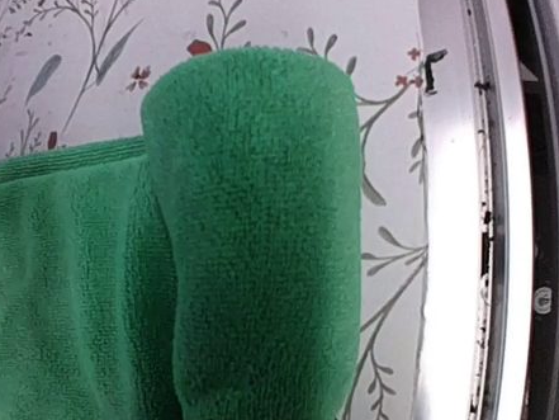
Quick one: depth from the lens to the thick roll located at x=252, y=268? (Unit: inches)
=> That's 3.0 inches.
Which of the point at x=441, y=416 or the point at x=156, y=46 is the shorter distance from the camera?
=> The closer one is the point at x=441, y=416.
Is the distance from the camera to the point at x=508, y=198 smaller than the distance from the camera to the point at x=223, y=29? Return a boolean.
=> true
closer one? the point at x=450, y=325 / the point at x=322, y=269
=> The point at x=322, y=269 is closer.
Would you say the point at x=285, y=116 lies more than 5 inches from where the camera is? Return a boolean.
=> false
